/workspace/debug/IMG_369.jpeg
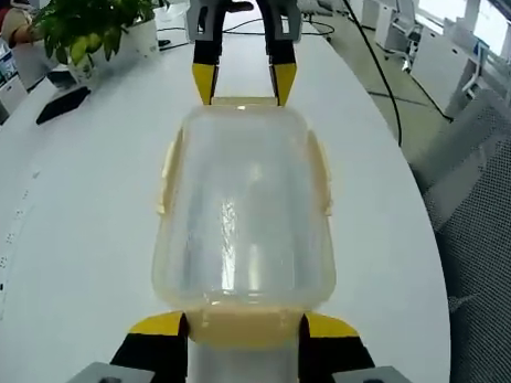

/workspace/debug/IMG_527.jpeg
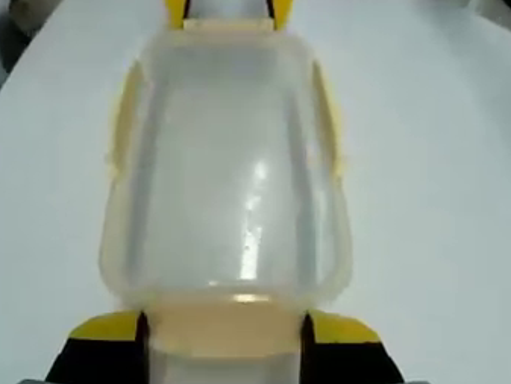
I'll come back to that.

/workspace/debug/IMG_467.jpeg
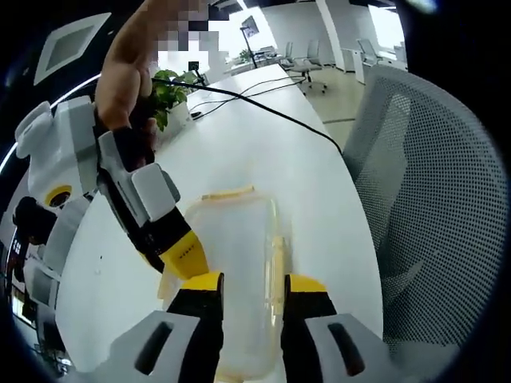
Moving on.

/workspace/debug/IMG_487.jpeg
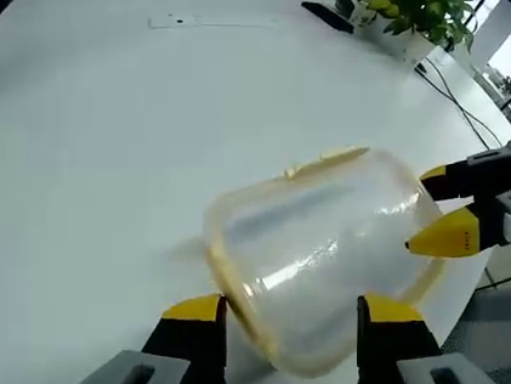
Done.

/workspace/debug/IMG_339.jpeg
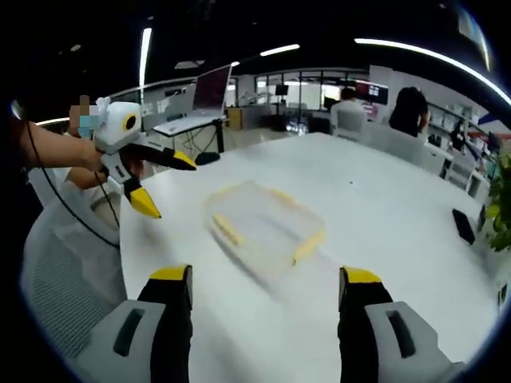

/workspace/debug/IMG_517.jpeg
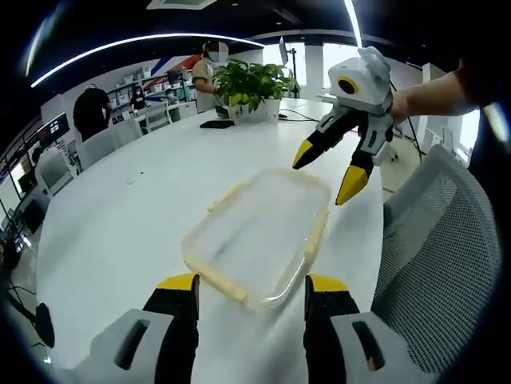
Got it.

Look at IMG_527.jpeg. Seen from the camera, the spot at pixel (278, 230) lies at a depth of 17.1 centimetres.
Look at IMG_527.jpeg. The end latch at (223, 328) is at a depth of 11.4 centimetres.
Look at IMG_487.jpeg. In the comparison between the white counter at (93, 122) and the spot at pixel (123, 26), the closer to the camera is the white counter at (93, 122).
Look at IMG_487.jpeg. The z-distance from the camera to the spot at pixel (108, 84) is 24.6 centimetres.
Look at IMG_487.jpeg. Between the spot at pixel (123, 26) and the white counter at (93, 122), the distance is 22.9 centimetres.
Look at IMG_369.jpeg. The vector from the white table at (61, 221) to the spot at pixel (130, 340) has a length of 26.3 centimetres.
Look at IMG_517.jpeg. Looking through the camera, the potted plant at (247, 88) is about 62.4 centimetres away.
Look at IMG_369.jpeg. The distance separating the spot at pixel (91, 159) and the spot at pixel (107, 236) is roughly 15.1 centimetres.
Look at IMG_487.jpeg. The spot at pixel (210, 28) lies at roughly 36.7 centimetres from the camera.
